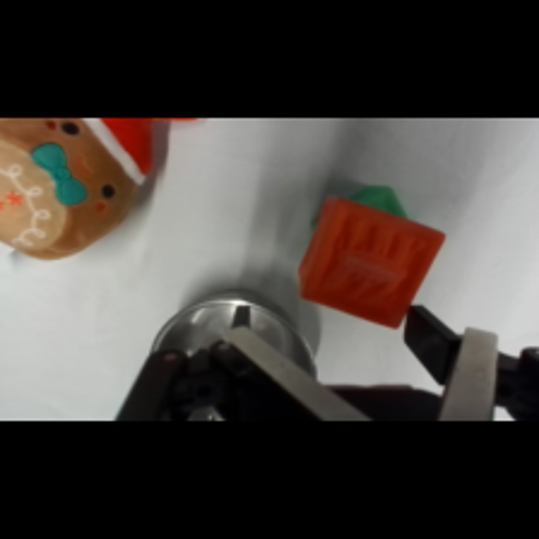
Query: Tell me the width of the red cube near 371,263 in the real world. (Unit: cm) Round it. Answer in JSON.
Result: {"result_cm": 6}
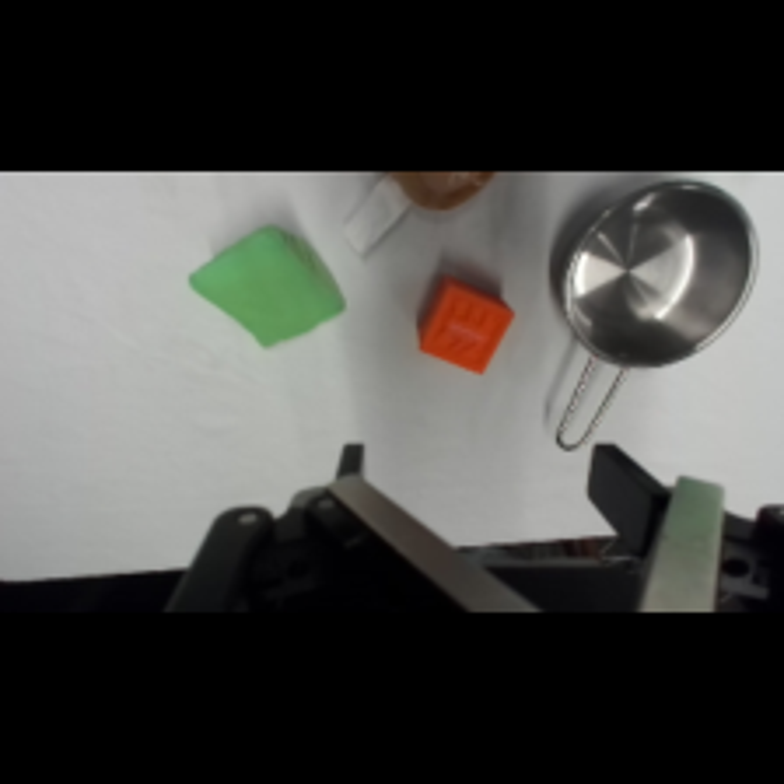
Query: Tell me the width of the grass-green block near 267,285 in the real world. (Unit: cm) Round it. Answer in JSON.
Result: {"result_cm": 8}
